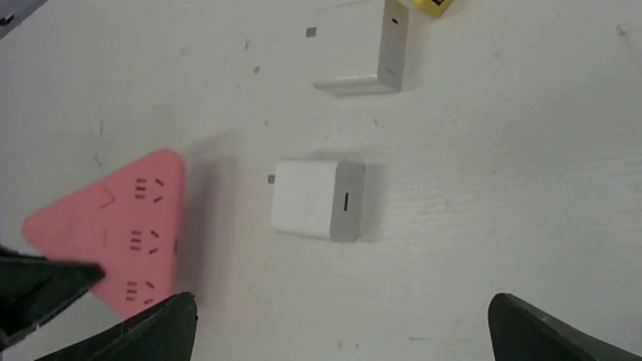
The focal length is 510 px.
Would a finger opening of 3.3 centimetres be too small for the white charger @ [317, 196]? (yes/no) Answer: yes
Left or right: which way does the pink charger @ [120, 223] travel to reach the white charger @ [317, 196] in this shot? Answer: right
